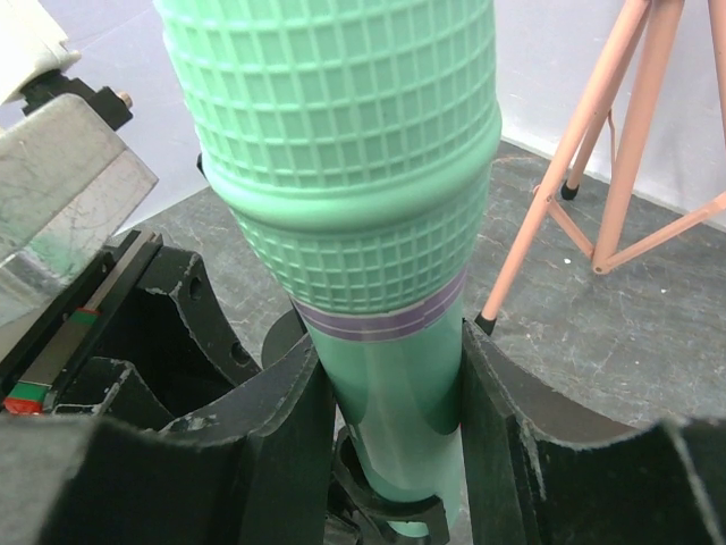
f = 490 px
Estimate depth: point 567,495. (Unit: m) Close to 0.051 m.
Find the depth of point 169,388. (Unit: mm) Approximately 175 mm.
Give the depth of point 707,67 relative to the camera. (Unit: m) That's 0.470 m.
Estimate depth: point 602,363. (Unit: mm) Maybe 422 mm.
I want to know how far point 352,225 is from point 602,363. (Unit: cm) About 42.8 cm.
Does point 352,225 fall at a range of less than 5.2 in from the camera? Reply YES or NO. YES
